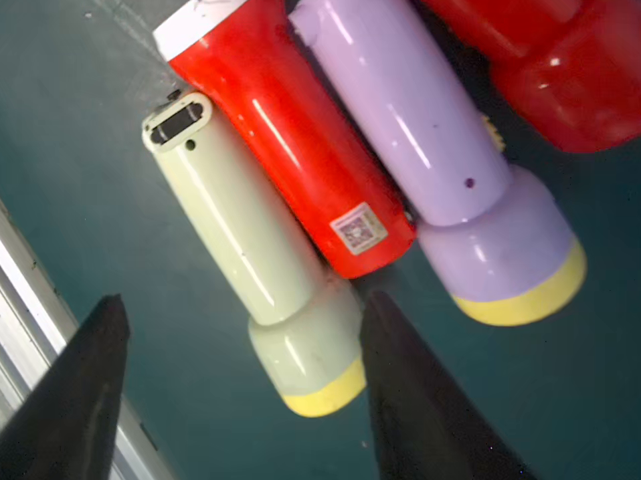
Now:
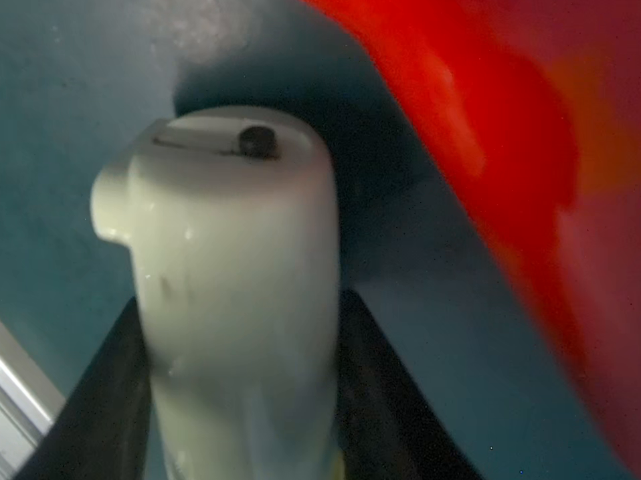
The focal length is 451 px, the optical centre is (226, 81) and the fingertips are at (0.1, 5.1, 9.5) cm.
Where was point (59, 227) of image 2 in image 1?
[95, 212]
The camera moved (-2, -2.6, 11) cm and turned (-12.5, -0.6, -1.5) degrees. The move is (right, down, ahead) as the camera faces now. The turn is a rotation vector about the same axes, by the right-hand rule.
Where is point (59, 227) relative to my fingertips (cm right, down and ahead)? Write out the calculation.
Same point in image 1: (95, 212)
Lens distortion: small
Corrected for the turn = (95, 212) rotated by (12.5, 0.6, 1.5) degrees = (103, 107)
Disparity in y = 107 - 227 = -120 px
Pixels from centre = 107 - 81 = 26 px
Depth = (focal length × move down - pixels from centre × move ahead) / disparity = (451 × (-2.6) - 26 × 11) / (-120) = (-1172.6 - 286) / (-120) = -1458.6 / (-120) = 12.2 cm
Right of the camera ≈ -4.5 cm
Down from the camera ≈ 3.7 cm
From the fingertips = (right, down, depth) - fingertips = (-4.5, 3.7, 12.2) - (0.1, 5.1, 9.5) = (-4.6, -1.4, 2.7) cm
Would the fingertips close on that exact spot? no
